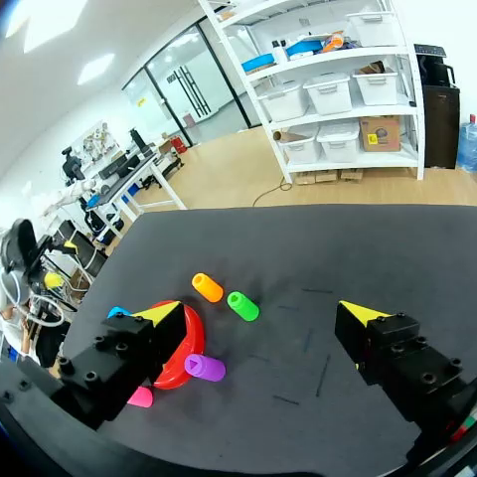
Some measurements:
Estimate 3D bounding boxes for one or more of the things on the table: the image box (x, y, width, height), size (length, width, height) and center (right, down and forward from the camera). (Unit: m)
purple plastic cup: [185, 354, 41, 28]; [0.035, 0.032, 0.052]; [-0.049, 0.179, 0.251] m
green plastic cup: [227, 291, 32, 30]; [0.026, 0.026, 0.050]; [0.007, 0.101, 0.290] m
orange plastic cup: [192, 273, 32, 30]; [0.032, 0.028, 0.051]; [-0.050, 0.086, 0.345] m

